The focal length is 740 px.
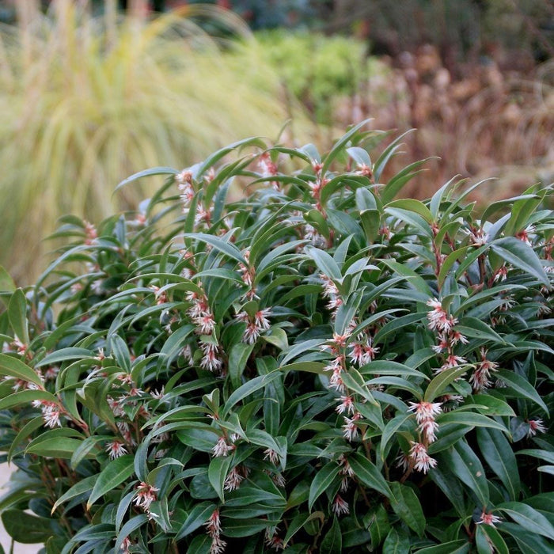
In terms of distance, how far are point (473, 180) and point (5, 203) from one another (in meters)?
3.15

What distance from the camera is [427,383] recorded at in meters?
1.18

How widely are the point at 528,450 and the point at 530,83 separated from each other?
17.6ft

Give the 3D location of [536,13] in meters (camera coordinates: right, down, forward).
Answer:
(3.22, -3.27, 9.16)

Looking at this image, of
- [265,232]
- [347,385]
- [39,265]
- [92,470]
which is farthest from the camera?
[39,265]

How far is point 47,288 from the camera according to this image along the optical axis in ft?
5.75

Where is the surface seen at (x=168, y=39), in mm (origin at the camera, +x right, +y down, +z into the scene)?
(-928, -2028, 6309)

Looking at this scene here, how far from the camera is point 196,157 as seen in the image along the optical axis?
15.6 feet

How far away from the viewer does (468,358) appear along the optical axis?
1.20 meters

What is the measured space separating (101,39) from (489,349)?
5013 mm

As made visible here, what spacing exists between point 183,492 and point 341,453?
291mm

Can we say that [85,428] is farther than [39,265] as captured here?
No

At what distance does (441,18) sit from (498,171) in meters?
5.80

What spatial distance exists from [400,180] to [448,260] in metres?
0.25

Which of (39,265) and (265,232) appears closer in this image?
(265,232)

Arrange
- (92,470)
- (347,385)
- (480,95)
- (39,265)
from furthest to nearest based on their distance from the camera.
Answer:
(480,95) → (39,265) → (92,470) → (347,385)

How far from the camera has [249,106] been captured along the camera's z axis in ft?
16.8

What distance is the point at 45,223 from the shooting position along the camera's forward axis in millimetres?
4422

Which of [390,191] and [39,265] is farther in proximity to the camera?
[39,265]

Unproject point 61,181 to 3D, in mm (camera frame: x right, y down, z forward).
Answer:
(-1313, -580, 4504)

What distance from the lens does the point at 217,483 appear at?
3.63 ft

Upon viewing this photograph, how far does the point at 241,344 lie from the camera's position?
1.23 metres

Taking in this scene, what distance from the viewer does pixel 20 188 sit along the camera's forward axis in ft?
15.1
